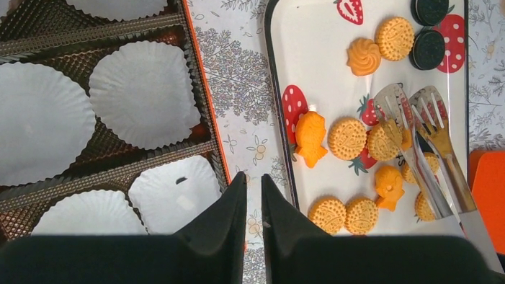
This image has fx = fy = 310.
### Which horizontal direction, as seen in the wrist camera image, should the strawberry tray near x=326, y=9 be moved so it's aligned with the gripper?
left

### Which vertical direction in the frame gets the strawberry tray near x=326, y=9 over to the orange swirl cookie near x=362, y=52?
down

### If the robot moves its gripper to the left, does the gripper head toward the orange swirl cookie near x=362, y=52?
no

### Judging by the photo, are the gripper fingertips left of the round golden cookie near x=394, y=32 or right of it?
left

